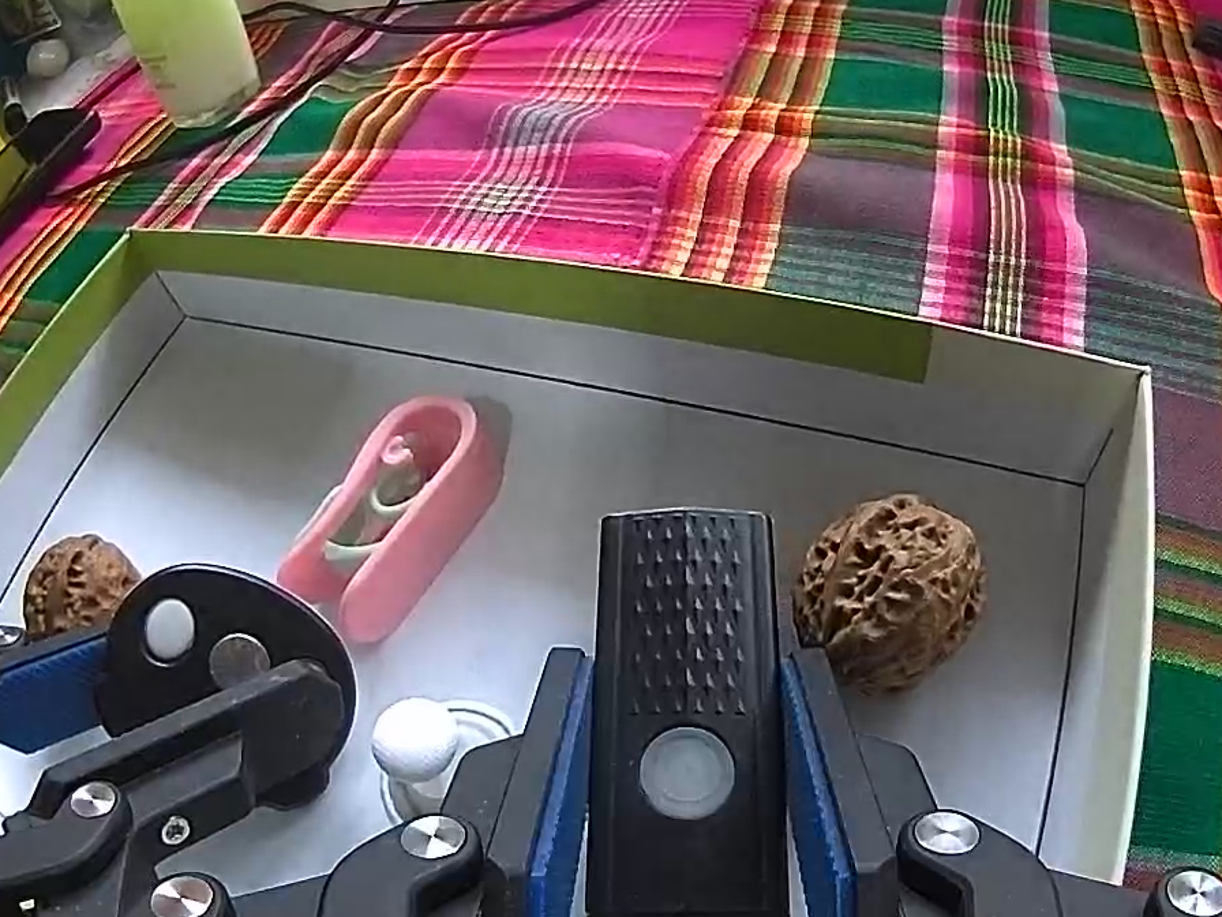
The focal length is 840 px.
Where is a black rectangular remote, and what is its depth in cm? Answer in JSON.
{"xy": [686, 839], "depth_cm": 10.2}
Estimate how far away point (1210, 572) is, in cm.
13.7
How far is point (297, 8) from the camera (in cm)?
33.4
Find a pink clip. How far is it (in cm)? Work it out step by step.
Location: (422, 482)
Opposite edges: (346, 474), (451, 554)
Apparent size = √((451 - 346)² + (554 - 474)²) = 132 px
Real size ≈ 2.5 cm
Depth = focal length · real size / apparent size = 840 · 2.5 / 132 = 15.9 cm
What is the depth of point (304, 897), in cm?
7.3
